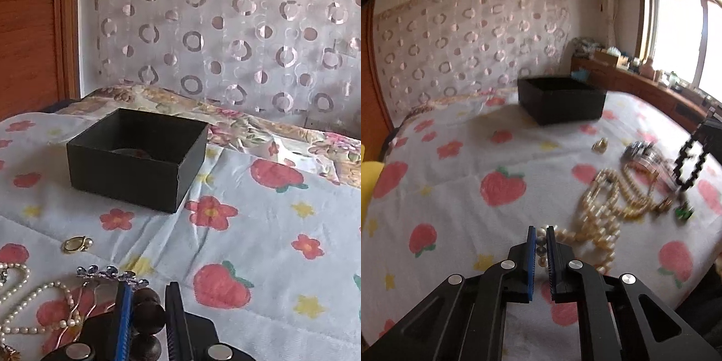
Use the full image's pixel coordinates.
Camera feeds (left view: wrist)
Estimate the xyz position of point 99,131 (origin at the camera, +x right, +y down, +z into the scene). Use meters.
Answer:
(-0.099, -0.062, 0.371)

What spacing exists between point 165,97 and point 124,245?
4.220ft

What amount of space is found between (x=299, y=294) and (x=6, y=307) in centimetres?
24.0

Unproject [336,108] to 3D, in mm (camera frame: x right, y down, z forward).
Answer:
(1080, -520, 1899)

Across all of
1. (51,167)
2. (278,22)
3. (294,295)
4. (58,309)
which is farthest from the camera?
(278,22)

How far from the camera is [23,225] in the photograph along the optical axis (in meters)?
0.278

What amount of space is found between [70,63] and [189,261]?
1.442 metres

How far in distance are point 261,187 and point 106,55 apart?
2185mm

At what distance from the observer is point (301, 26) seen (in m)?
1.736

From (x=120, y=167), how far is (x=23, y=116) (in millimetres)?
369

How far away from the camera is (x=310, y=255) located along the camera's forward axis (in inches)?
10.97

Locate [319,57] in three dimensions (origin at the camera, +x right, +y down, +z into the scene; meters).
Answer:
(0.932, -0.835, 1.798)

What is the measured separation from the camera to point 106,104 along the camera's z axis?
4.283ft

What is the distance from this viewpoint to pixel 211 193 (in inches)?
13.97

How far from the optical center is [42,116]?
21.46 inches

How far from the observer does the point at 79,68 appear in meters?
2.312

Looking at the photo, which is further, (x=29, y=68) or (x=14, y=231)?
(x=29, y=68)

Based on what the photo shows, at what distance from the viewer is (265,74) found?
1.979 metres

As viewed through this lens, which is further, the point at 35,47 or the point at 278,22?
the point at 278,22

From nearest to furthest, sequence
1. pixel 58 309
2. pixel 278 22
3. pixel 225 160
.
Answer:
pixel 58 309, pixel 225 160, pixel 278 22

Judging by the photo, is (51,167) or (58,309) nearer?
(58,309)

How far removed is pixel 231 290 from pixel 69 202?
0.192m

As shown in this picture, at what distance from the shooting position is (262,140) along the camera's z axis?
1192 mm
